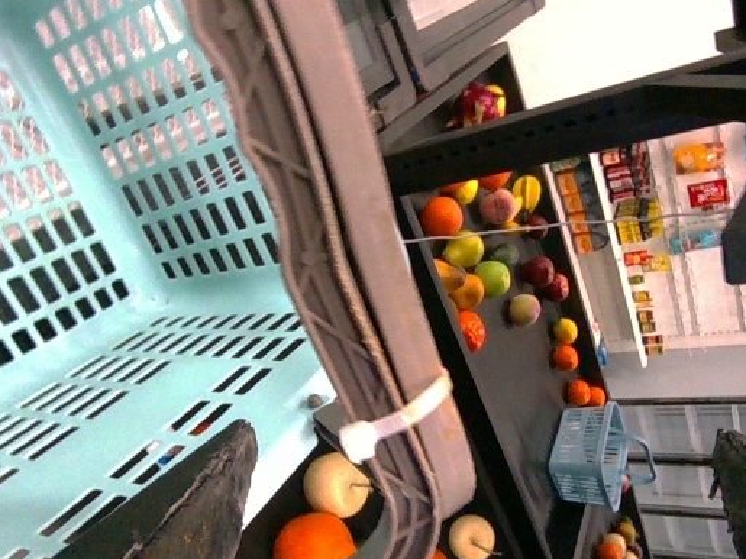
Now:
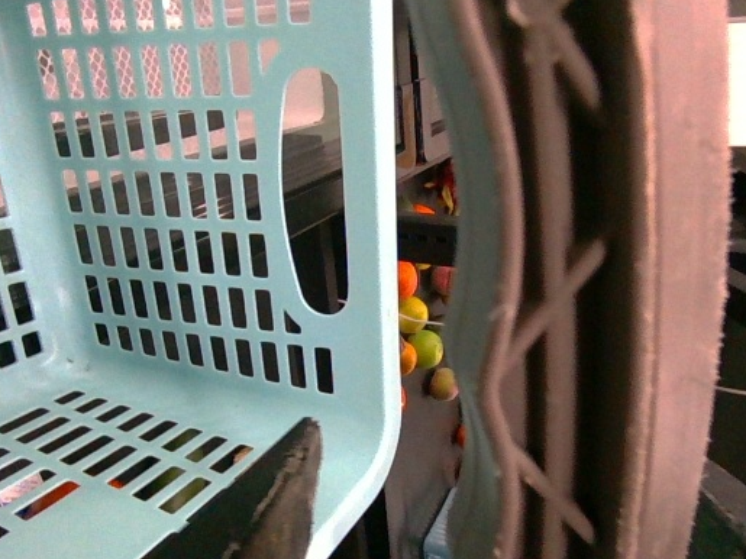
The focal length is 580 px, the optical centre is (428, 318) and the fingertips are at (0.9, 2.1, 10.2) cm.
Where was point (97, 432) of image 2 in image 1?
[181, 333]
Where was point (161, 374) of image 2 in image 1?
[216, 288]
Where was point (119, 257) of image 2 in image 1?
[159, 200]
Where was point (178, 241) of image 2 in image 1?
[195, 169]
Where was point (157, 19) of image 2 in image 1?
out of view
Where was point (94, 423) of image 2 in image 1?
[178, 329]
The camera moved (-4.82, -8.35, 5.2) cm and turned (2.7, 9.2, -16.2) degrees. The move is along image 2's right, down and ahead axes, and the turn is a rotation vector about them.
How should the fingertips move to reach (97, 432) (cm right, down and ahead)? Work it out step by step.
Same point in image 1: (181, 333)
Lens distortion: small
Corrected for the turn = (181, 333) rotated by (-2.7, -9.2, 16.2) degrees = (66, 273)
Disparity in y = 273 - 432 = -159 px
Pixels from centre = 273 - 318 = -45 px
Depth = (focal length * move down - pixels from centre * move ahead) / disparity = (580 * (-8.35) - (-45) * 5.2) / (-159) = (-4843 - (-234)) / (-159) = -4609 / (-159) = 29.0 cm
Right of the camera ≈ -16.8 cm
Down from the camera ≈ 5.7 cm
Offset = (right, down, depth) - fingertips = (-16.8, 5.7, 29.0) - (0.9, 2.1, 10.2) = (-17.7, 3.6, 18.8) cm
Between the fingers? no
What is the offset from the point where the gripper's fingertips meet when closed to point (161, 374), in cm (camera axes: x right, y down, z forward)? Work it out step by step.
Same point in image 1: (216, 288)
Lens distortion: small
Corrected for the turn = (216, 288) rotated by (-2.7, -9.2, 16.2) degrees = (120, 238)
Disparity in y = 238 - 374 = -136 px
Pixels from centre = 238 - 318 = -80 px
Depth = (focal length * move down - pixels from centre * move ahead) / disparity = (580 * (-8.35) - (-80) * 5.2) / (-136) = (-4843 - (-416)) / (-136) = -4427 / (-136) = 32.6 cm
Right of the camera = (x - centre x) * depth / focal length = (161 - 428) * 32.6 / 580 = -15.0 cm
Down from the camera = (y - centre y) * depth / focal length = (374 - 318) * 32.6 / 580 = 3.1 cm
Offset = (right, down, depth) - fingertips = (-15.0, 3.1, 32.6) - (0.9, 2.1, 10.2) = (-15.9, 1.0, 22.4) cm
Between the fingers? no
